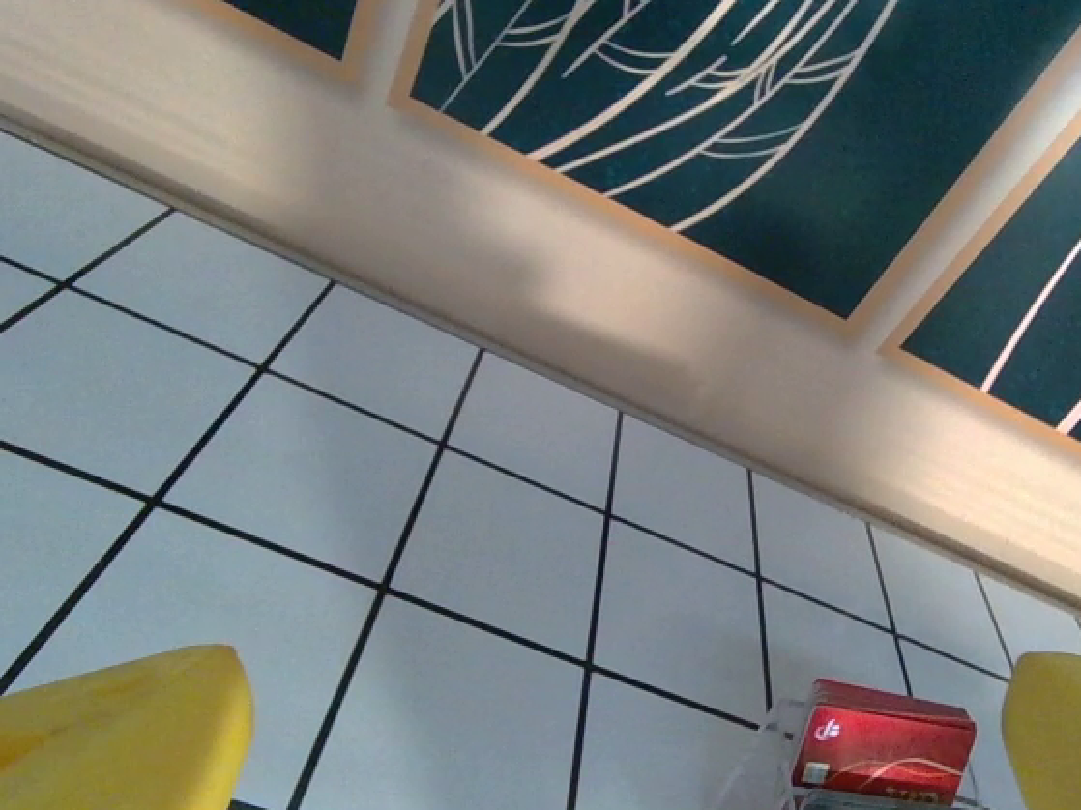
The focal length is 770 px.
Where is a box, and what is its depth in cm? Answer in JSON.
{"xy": [875, 743], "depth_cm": 30.2}
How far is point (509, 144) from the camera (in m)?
0.46
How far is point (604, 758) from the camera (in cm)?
32.2
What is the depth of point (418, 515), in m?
0.37
